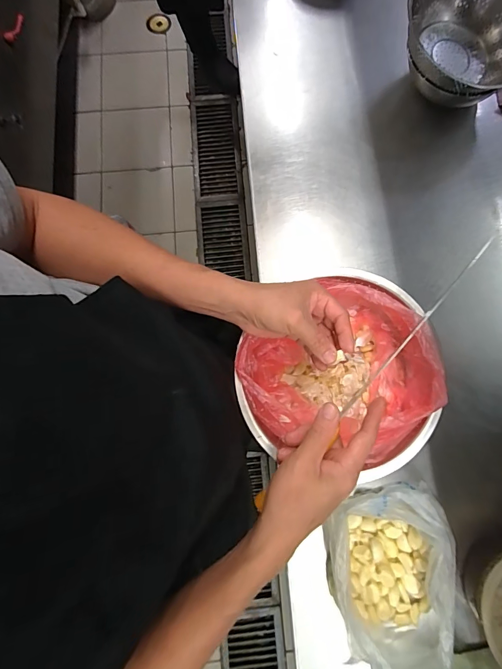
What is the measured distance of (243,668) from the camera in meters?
1.38

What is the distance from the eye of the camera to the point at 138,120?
1.59m

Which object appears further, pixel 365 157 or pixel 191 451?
pixel 365 157

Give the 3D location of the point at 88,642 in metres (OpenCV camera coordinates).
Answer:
(-0.087, 0.170, 0.247)

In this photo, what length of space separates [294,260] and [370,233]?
14.1 cm

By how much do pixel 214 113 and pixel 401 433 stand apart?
5.272 ft

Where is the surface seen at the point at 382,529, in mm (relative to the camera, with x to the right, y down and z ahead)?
(195, 265, 535)

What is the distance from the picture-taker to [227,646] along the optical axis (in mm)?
1397

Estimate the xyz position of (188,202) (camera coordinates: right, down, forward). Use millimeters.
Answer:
(-249, -592, 1528)

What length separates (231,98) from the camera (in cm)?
151.9

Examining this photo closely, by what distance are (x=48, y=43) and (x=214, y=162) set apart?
0.87m

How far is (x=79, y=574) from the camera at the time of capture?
0.24 metres

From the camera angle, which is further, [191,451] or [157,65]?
[157,65]

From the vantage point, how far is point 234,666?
4.564 feet

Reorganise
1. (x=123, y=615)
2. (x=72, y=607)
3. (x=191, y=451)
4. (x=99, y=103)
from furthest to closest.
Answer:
1. (x=99, y=103)
2. (x=191, y=451)
3. (x=123, y=615)
4. (x=72, y=607)

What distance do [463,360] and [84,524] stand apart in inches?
21.62

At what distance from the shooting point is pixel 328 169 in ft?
1.99

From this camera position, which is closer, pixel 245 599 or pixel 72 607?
pixel 72 607

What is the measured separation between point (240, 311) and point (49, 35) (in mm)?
1877

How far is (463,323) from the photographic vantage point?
22.07 inches

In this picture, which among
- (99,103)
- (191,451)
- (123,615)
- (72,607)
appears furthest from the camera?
(99,103)

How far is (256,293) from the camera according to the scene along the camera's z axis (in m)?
0.38

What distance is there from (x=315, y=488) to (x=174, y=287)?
0.24m
